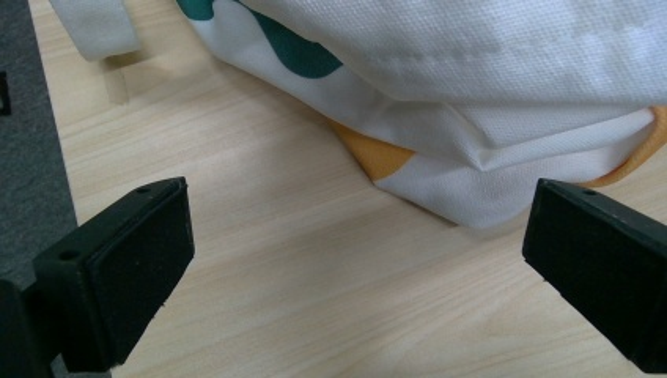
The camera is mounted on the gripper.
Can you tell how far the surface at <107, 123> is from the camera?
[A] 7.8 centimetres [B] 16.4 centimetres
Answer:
B
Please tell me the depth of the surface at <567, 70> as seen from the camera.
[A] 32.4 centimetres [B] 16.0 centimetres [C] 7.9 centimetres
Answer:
C
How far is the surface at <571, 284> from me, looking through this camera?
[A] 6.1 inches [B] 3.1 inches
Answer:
B
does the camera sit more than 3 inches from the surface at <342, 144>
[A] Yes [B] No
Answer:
A
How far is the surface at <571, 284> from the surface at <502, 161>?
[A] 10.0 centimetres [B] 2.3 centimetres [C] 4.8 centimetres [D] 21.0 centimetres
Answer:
C
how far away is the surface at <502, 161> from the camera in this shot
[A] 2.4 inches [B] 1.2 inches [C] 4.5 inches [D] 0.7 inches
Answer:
C
